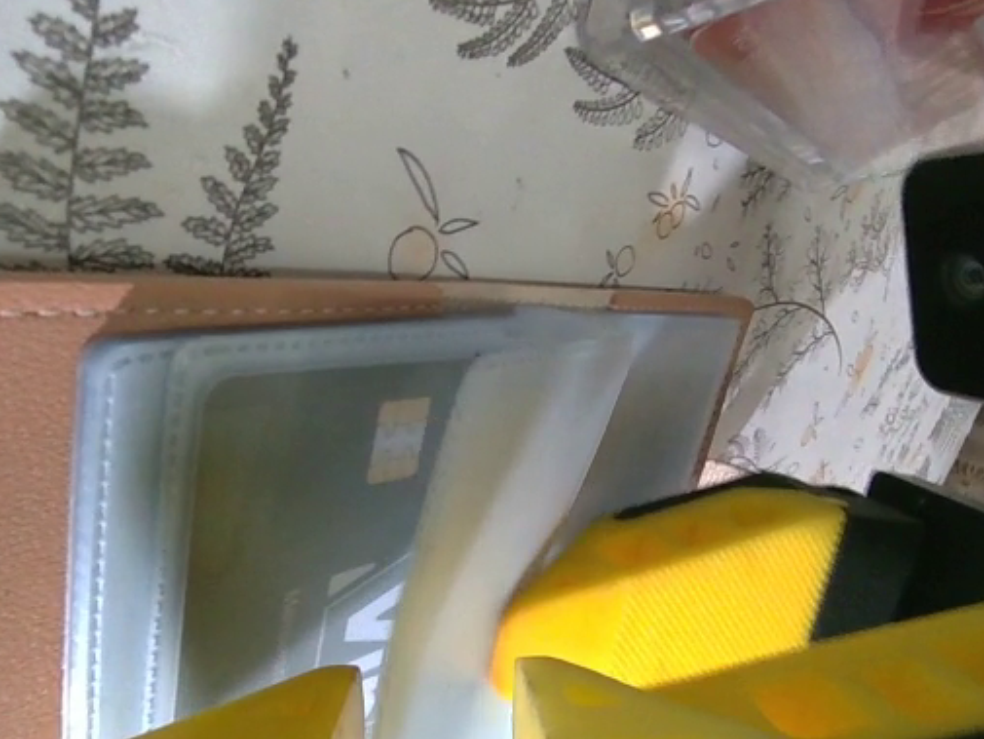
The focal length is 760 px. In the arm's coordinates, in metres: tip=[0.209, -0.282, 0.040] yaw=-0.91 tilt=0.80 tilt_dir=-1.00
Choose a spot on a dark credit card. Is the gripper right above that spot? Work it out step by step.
Dark credit card: pixel (283, 537)
Where the gripper would land: (343, 623)
Gap right in the image ≈ -0.007 m
Gap up in the image ≈ 0.019 m
Image right, in the arm's axes = (cos(yaw), sin(yaw)) = (cos(-0.91), sin(-0.91)) = (0.614, -0.790)
Image up, in the arm's axes = (-sin(yaw), cos(yaw)) = (0.790, 0.614)
Move = gap right × image right + gap up × image up = -0.007 × (0.614, -0.790) + 0.019 × (0.790, 0.614) = (0.011, 0.017) m
New position = tip + move = (0.209, -0.282) + (0.011, 0.017) = (0.220, -0.265) m
Distance to move = √(0.011² + 0.017²) = 0.02025 m
Lined up (within 0.02 m)? 0.02025 ≥ 0.02, so no
